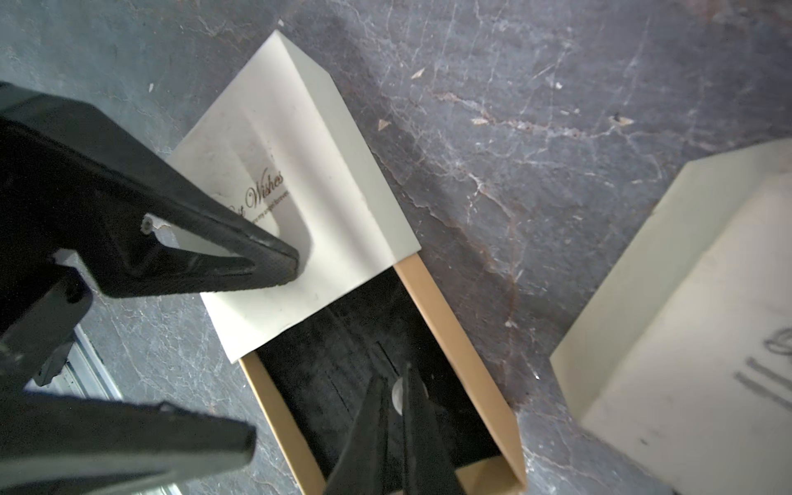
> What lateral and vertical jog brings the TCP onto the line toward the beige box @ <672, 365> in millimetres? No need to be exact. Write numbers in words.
Seventy millimetres right, thirty-one millimetres up
